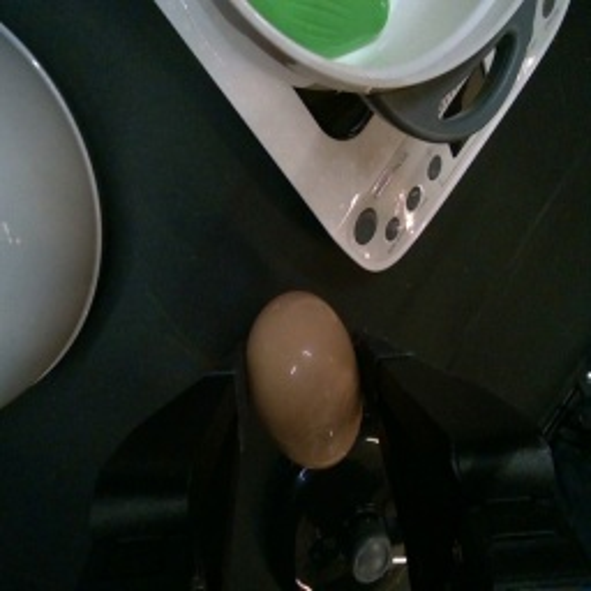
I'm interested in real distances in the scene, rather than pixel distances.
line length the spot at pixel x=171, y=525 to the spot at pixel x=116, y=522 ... 1.1 centimetres
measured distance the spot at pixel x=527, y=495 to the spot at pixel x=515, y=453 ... 0.6 centimetres
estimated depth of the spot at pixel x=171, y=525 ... 6.9 centimetres
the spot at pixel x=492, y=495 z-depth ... 7.1 centimetres
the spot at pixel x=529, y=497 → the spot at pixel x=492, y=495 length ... 0.8 centimetres
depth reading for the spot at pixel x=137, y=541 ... 6.9 centimetres
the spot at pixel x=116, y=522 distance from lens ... 6.8 centimetres
